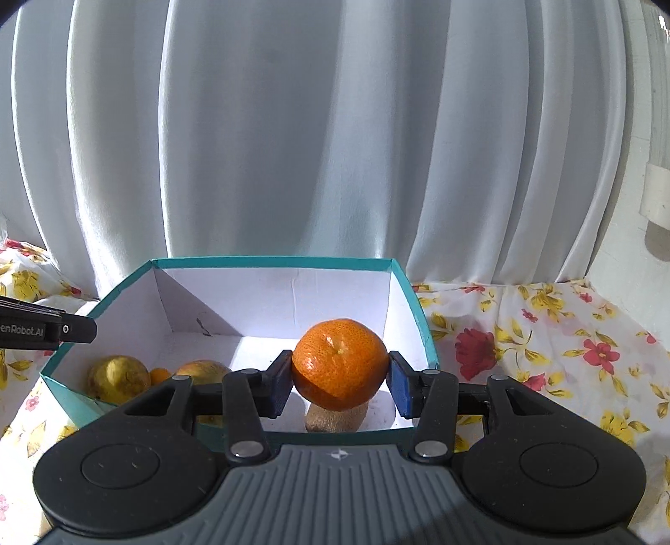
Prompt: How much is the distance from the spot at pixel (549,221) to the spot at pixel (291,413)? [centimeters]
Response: I'd say 47.0 centimeters.

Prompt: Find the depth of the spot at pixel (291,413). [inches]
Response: I'd estimate 10.4 inches.

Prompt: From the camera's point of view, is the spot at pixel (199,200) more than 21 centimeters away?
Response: Yes.

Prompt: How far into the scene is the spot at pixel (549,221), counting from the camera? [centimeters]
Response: Depth: 41.9 centimeters.

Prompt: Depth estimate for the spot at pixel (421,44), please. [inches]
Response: It's about 11.4 inches away.

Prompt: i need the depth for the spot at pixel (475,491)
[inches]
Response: About 1.6 inches.

